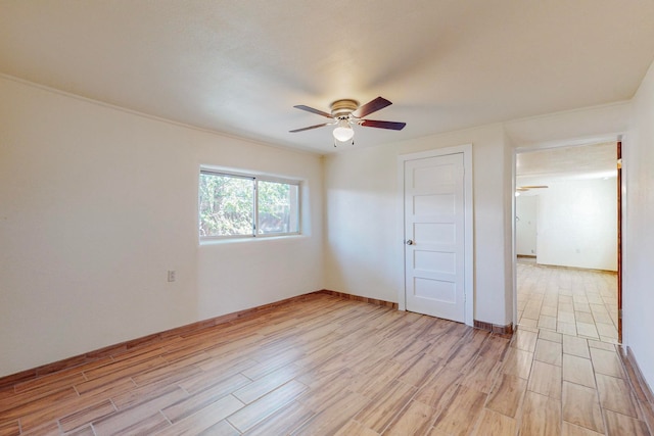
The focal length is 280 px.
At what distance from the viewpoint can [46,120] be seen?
243 cm

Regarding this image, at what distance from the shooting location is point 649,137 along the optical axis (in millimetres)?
2104

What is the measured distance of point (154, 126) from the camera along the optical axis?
3084 mm

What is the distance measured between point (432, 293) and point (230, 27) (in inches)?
143

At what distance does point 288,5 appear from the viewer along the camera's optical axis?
4.72ft

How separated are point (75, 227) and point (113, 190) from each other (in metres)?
0.46

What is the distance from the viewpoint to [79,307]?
2.58 metres

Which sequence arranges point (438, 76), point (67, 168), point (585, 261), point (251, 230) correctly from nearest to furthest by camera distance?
point (438, 76) < point (67, 168) < point (251, 230) < point (585, 261)

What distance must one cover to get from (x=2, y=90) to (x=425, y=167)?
13.9 ft

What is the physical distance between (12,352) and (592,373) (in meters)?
4.78

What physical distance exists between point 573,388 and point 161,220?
407 cm

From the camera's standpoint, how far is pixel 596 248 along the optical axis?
276 inches

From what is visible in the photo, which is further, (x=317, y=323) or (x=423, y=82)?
(x=317, y=323)

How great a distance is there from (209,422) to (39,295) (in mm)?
1861

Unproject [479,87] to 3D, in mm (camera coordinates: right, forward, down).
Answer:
(1261, 2350, -1079)

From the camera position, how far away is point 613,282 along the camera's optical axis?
5789 mm

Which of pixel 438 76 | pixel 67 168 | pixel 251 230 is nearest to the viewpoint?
pixel 438 76

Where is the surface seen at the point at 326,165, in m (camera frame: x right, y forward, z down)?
(-0.01, 5.02, -0.92)

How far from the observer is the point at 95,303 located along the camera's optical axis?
2668 mm

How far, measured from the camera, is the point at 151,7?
146 cm

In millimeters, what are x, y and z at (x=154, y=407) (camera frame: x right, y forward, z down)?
(-1205, 1992, 1330)

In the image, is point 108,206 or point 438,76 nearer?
point 438,76
